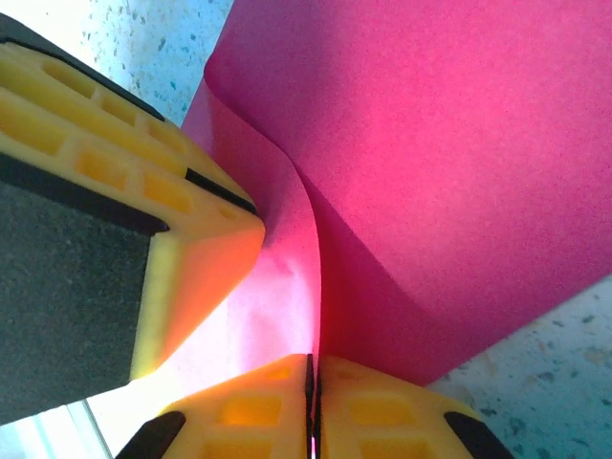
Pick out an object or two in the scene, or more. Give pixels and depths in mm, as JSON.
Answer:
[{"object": "paper", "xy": [441, 143], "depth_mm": 68}]

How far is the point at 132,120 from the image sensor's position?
88 mm

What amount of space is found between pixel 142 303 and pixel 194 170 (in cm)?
3.5

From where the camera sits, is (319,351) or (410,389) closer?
(410,389)

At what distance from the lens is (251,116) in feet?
0.310

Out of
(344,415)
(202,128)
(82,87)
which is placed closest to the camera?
(344,415)

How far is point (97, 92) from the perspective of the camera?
0.273 ft

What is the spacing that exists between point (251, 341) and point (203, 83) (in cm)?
7.5

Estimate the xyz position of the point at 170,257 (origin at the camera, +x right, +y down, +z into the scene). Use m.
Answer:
(-0.022, 0.004, 0.059)

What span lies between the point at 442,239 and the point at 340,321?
0.031 m

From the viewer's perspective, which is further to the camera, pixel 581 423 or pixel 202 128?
pixel 202 128

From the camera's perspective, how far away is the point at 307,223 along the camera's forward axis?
88 millimetres

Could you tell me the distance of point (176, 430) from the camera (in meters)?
0.057

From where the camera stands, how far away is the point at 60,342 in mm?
60

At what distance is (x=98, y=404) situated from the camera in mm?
198

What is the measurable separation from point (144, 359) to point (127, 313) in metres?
0.013

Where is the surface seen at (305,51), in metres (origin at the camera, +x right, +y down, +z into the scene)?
(0.000, -0.040, 0.082)

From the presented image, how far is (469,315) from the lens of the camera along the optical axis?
71 millimetres
